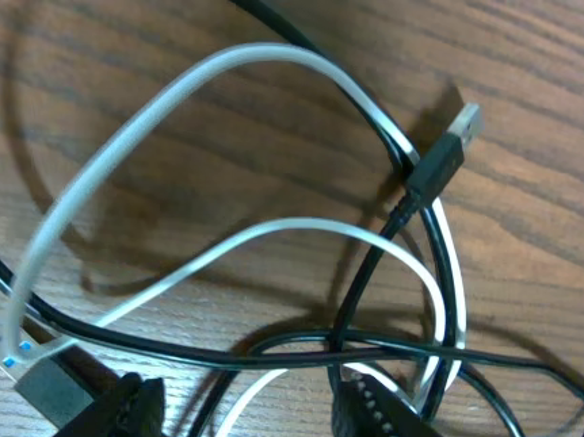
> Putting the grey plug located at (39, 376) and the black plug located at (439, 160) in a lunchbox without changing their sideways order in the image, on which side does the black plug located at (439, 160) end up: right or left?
right
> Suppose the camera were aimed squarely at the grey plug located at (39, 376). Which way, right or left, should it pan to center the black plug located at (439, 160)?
right
